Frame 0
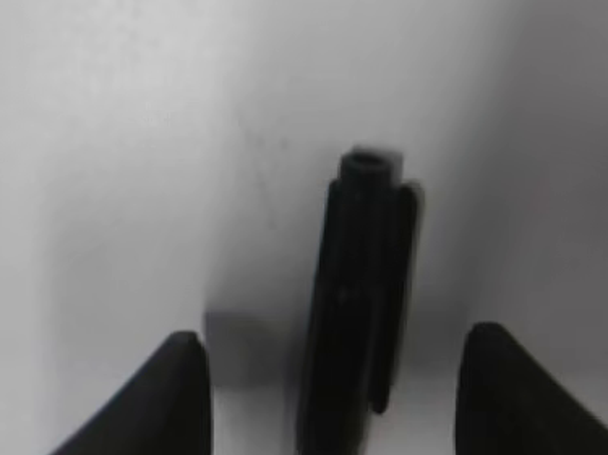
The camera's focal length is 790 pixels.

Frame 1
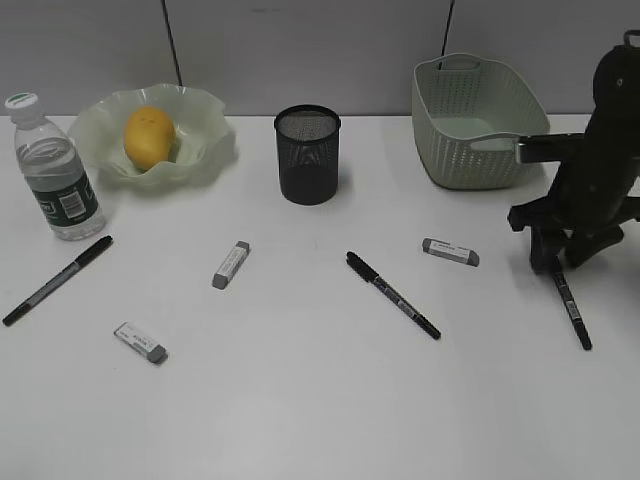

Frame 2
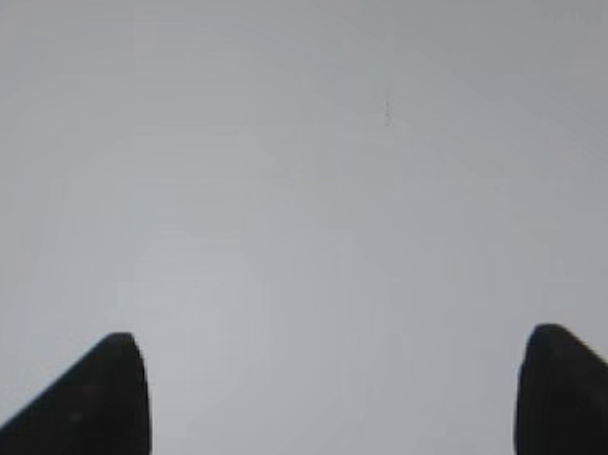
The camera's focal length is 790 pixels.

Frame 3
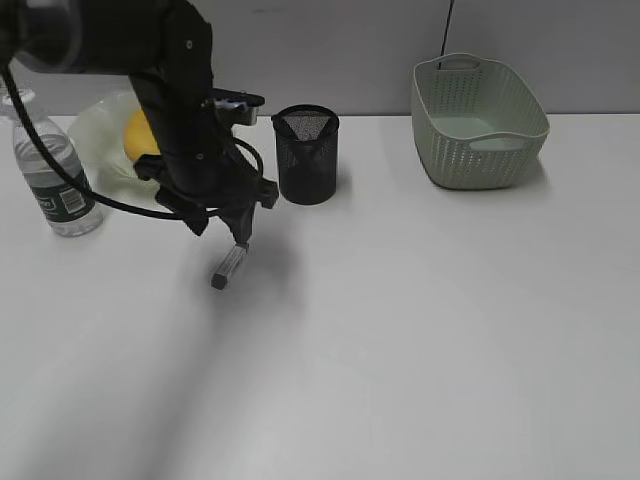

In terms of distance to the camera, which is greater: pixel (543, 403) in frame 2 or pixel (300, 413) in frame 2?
Pixel (300, 413) in frame 2 lies farther out.
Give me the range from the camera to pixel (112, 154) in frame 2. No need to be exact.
41 cm from the camera.
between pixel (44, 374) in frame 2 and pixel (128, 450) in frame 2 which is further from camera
The farther one is pixel (44, 374) in frame 2.
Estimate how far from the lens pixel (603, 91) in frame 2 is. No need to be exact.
The camera is 42 cm from pixel (603, 91) in frame 2.
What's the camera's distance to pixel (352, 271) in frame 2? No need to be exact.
It's about 37 cm away.
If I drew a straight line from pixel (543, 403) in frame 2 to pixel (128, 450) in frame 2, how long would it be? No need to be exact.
That's roughly 6 cm.
